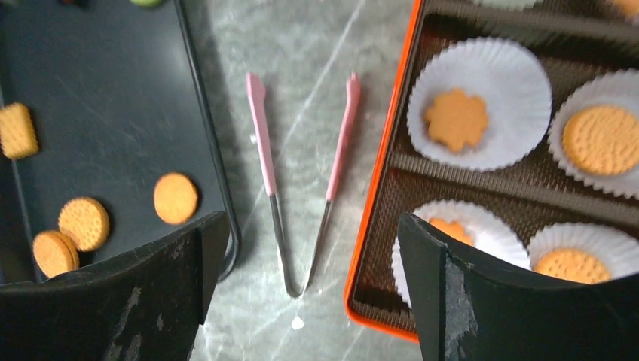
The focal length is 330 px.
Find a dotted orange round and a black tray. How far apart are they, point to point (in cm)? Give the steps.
Dotted orange round: at (176, 192), depth ~ 28.3 cm
Black tray: at (99, 69), depth ~ 30.6 cm
Difference in the image plane ~ 14.3 cm
Depth difference = 30.6 - 28.3 = 2.3 cm
Straight-line distance = sqrt(difference in the image plane**2 + depth difference**2) = sqrt(14.3**2 + 2.3**2) = 14.5 cm
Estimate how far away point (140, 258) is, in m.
0.09
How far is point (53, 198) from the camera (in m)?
0.32
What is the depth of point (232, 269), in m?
0.27
